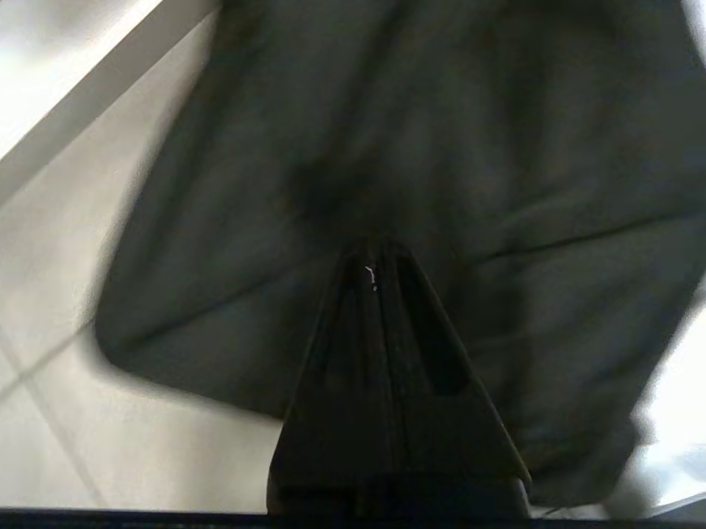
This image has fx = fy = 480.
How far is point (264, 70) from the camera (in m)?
0.279
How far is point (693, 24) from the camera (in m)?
0.210
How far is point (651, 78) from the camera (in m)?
0.221
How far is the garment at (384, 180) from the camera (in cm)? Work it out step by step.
Actual size ≈ 29.1 cm
Edge pixels: (177, 115), (701, 281)
Size in the image = √((701 - 177)² + (281 - 115)²) = 550 px
Distance = focal length × actual size / size in the image = 480 × 29.1 / 550 = 25.4 cm
